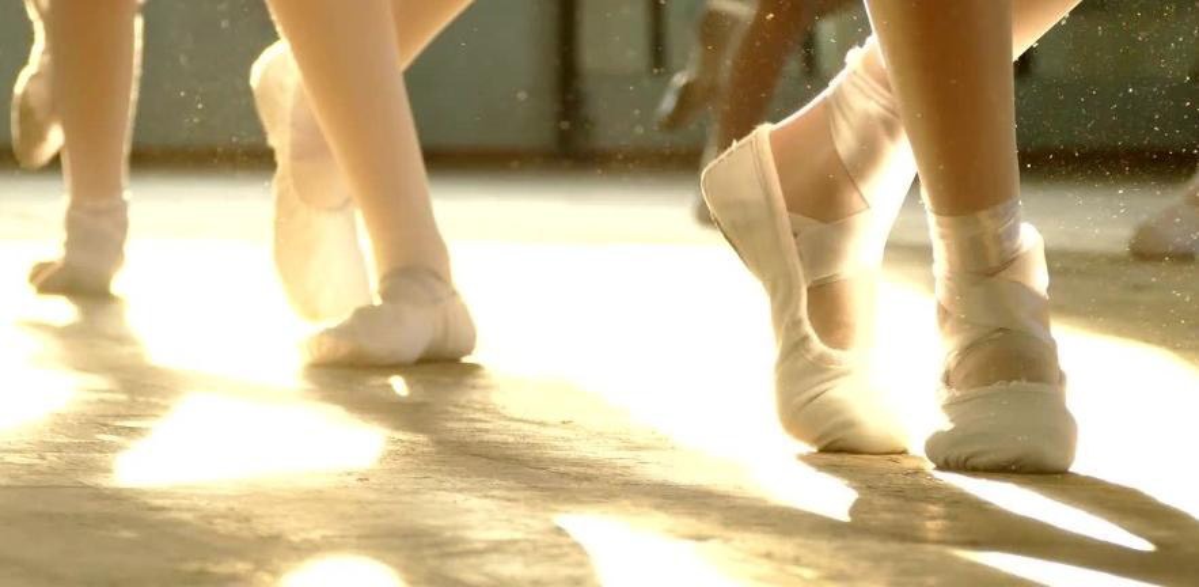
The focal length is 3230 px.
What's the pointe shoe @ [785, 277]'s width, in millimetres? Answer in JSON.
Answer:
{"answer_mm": 75}
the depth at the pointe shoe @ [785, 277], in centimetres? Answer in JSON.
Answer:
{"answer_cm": 200.6}
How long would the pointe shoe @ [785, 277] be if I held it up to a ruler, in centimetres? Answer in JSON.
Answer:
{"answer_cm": 20.5}
